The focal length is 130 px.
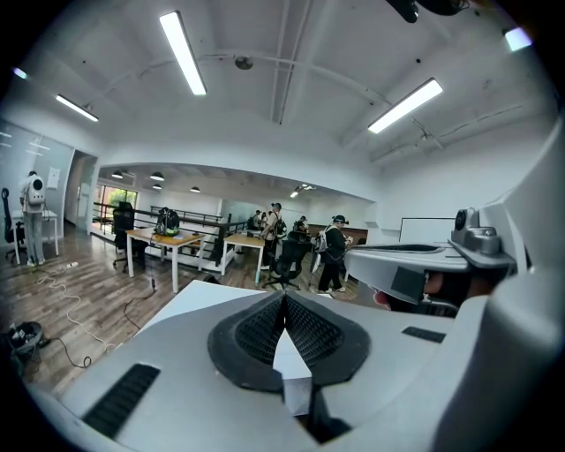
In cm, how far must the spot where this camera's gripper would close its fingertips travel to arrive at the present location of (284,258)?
210.4

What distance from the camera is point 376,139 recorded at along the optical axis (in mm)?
2295

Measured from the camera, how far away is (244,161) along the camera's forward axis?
98.50 inches

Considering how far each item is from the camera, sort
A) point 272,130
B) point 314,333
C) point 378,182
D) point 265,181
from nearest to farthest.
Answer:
point 314,333, point 272,130, point 378,182, point 265,181

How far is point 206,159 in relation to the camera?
2.357m

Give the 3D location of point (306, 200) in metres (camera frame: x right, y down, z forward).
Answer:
(0.858, -0.922, 4.866)

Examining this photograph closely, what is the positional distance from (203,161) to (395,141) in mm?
4080

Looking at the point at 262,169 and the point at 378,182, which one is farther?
the point at 378,182

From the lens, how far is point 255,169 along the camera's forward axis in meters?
2.548

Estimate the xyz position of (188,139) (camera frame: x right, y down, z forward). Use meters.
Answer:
(-2.066, -1.864, 2.235)

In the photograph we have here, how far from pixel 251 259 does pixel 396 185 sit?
4.143 metres

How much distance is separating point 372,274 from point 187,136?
3637mm

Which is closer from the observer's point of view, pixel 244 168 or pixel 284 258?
pixel 284 258

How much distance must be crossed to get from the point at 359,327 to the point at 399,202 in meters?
3.529

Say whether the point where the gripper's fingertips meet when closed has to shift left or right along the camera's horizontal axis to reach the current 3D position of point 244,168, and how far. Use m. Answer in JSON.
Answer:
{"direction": "left", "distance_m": 0.789}

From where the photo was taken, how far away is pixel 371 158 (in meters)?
2.902

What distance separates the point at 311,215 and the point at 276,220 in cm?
229.1

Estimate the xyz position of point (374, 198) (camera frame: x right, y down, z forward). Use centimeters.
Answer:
(233.3, -70.4, 300.1)

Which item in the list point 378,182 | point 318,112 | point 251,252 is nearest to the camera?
point 318,112

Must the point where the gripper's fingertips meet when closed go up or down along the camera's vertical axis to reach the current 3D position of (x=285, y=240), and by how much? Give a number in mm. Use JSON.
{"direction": "down", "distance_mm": 187}

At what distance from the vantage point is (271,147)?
2563mm

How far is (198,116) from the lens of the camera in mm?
2185

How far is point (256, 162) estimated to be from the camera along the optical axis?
8.333 feet

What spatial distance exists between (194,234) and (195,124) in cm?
244.4

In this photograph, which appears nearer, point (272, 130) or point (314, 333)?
point (314, 333)

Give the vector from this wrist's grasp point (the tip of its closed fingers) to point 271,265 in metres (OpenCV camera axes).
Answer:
(-0.223, 0.646, 2.169)

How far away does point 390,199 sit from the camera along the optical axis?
2.677 meters
